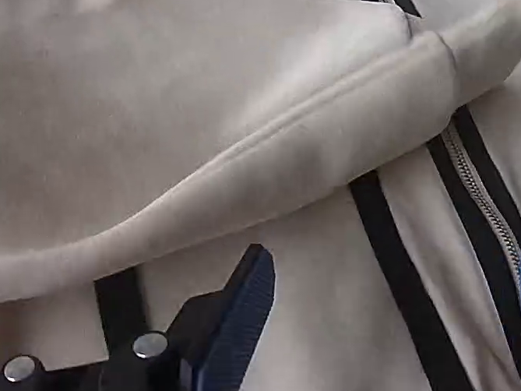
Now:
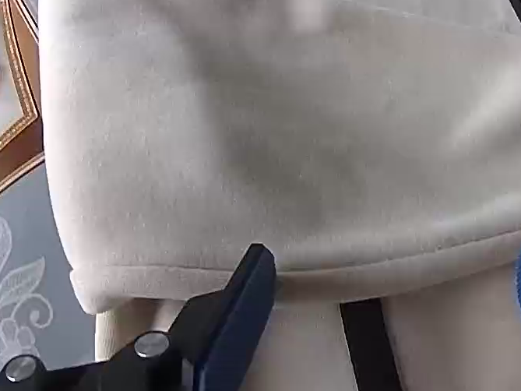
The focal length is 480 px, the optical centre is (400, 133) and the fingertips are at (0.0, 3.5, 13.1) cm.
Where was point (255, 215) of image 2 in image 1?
out of view
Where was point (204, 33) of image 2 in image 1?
out of view
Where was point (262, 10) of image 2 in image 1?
out of view
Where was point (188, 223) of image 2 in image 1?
out of view
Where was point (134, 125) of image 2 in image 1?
out of view
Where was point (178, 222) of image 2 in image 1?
out of view
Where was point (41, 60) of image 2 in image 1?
out of view
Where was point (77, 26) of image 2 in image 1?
out of view
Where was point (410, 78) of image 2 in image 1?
[200, 53]
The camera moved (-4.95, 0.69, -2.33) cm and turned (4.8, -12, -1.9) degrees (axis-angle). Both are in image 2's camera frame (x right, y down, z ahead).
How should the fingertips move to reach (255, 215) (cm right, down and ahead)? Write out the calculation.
Match in image 1: out of view, so can't triangulate
Depth by eye ≈ 14.2 cm
Right of the camera ≈ -4.5 cm
Down from the camera ≈ 2.5 cm
From the fingertips = (right, down, depth) - fingertips = (-4.5, 2.5, 14.2) - (0.0, 3.5, 13.1) = (-4.5, -1.0, 1.1) cm
Is that point where the fingertips would close? maybe
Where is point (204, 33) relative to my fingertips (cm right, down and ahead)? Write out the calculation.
Match in image 1: out of view, so can't triangulate
Depth by eye ≈ 18.5 cm
Right of the camera ≈ -8.1 cm
Down from the camera ≈ -4.1 cm
From the fingertips = (right, down, depth) - fingertips = (-8.1, -4.1, 18.5) - (0.0, 3.5, 13.1) = (-8.1, -7.6, 5.4) cm
Is that point where the fingertips would close? no
